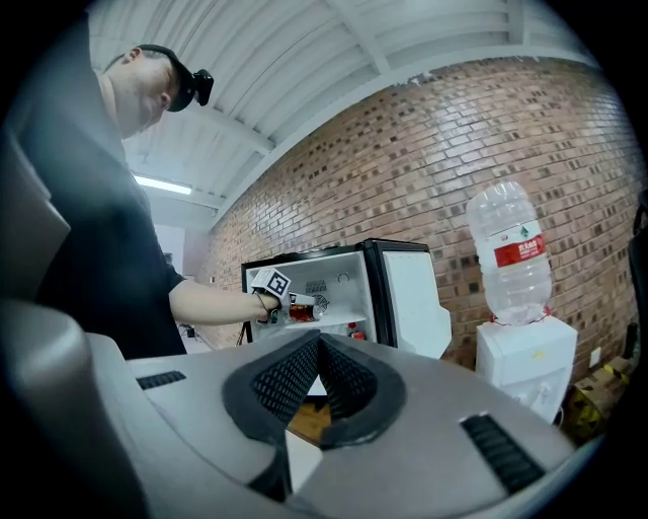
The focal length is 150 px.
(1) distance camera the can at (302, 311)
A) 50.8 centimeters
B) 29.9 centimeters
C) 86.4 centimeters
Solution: A
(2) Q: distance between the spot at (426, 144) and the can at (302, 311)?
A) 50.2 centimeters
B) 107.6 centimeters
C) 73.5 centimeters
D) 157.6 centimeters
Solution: B
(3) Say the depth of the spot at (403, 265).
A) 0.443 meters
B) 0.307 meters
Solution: A
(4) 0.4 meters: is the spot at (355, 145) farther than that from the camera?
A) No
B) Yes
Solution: B
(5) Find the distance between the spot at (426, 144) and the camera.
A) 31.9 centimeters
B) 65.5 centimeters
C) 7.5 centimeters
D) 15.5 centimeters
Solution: B
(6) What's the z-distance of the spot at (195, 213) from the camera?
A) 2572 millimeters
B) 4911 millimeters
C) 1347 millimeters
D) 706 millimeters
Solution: A
